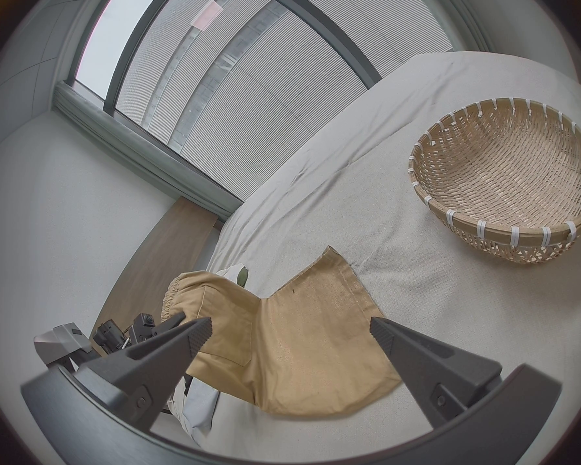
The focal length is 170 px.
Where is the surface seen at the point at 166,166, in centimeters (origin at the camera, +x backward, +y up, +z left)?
(-108.7, 51.9, 97.1)

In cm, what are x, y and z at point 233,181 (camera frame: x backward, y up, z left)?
(-137.5, 44.1, 49.4)

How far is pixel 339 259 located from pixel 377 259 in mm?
70

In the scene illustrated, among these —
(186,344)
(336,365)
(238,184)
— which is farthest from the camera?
(238,184)

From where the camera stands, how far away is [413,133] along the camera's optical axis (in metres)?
0.319

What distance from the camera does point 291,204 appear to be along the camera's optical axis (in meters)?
0.603

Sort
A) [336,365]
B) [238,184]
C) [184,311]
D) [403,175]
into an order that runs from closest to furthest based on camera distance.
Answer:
[336,365] → [184,311] → [403,175] → [238,184]

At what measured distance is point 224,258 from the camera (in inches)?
34.95

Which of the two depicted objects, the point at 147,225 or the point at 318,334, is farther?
the point at 147,225

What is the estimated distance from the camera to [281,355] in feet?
0.880

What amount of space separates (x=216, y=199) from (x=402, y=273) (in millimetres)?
1428

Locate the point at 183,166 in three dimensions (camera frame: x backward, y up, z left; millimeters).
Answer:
(-1149, 526, 845)

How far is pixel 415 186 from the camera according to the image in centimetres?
16.5

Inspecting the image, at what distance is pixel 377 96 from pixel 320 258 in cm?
80.6

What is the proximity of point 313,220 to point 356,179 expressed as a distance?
0.508ft

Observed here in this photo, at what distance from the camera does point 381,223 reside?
278 mm

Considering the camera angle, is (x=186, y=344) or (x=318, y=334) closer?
(x=186, y=344)

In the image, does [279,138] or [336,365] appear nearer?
[336,365]

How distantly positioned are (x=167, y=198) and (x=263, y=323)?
4.877 ft

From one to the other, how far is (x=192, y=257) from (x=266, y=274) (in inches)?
35.38

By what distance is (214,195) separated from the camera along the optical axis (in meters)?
1.325

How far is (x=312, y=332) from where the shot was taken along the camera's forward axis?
0.260m

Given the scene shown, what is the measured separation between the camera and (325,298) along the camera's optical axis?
27.8 centimetres
